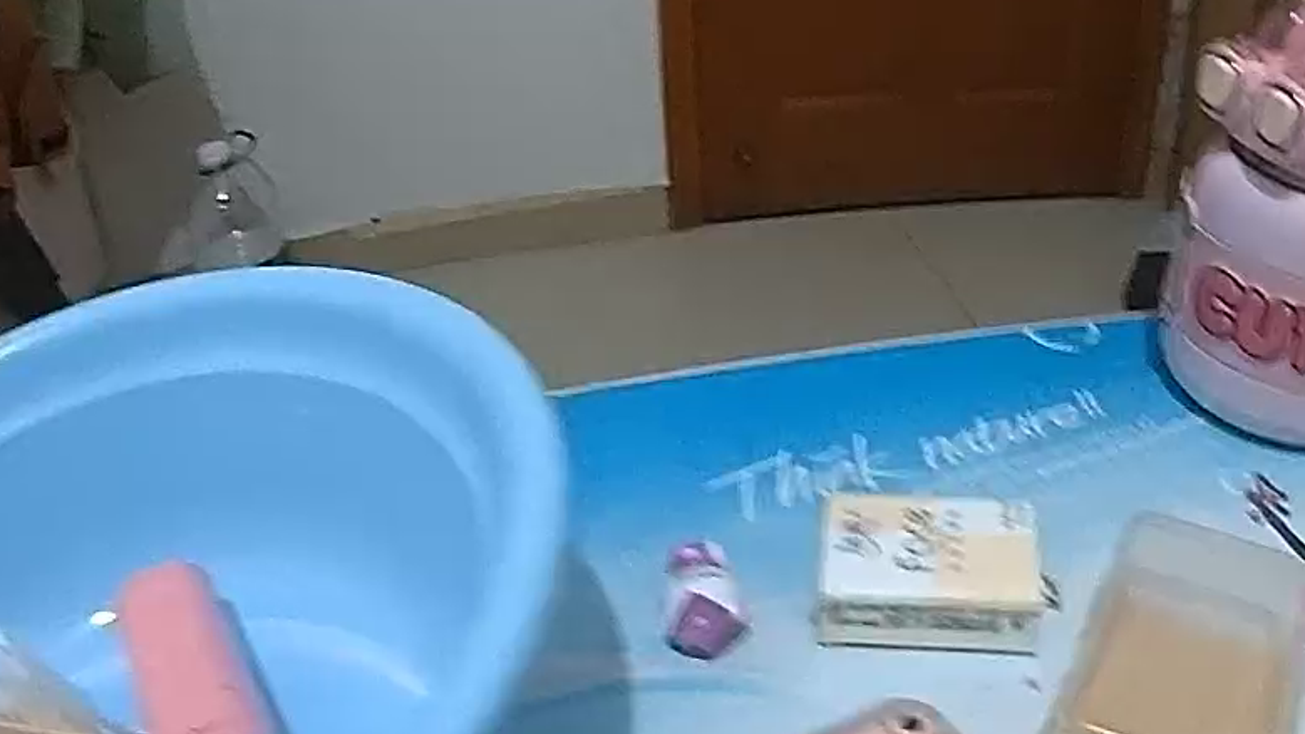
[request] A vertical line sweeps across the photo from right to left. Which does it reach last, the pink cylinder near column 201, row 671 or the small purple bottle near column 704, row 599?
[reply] The pink cylinder
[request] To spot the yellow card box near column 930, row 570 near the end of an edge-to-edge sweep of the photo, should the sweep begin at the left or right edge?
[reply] Left
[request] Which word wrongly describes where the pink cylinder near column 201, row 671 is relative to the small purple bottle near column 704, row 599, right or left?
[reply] Right
